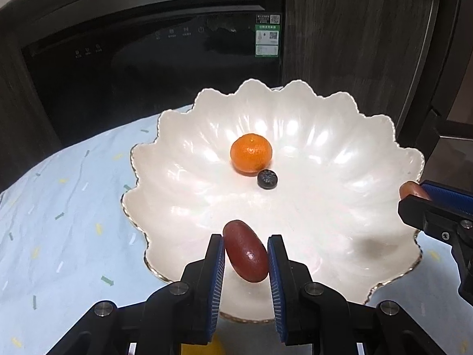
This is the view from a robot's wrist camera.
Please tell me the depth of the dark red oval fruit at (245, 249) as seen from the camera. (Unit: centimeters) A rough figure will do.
11cm

